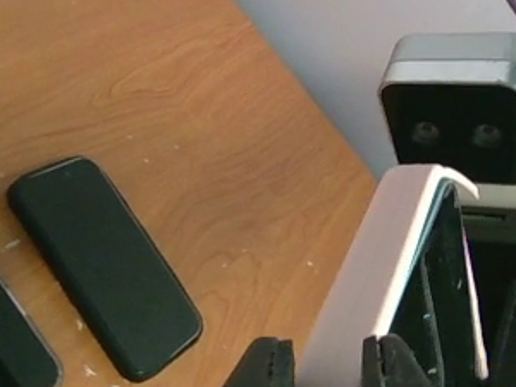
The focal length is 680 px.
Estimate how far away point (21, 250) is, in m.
0.41
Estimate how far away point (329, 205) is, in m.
0.71
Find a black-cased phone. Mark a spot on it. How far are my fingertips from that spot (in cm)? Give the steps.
Where the fingertips would meet: at (325, 379), depth ≈ 9.5 cm
Black-cased phone: at (98, 250), depth ≈ 43.8 cm
Ahead = object depth − fingertip depth = 43.8 − 9.5 = 34.3 cm
Right of the fingertips ≈ -14.3 cm
Down from the fingertips ≈ 4.2 cm
Total distance = √(ahead² + right² + down²) = √(34.3² + (-14.3)² + 4.2²) = 37.4 cm
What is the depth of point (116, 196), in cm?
47.5
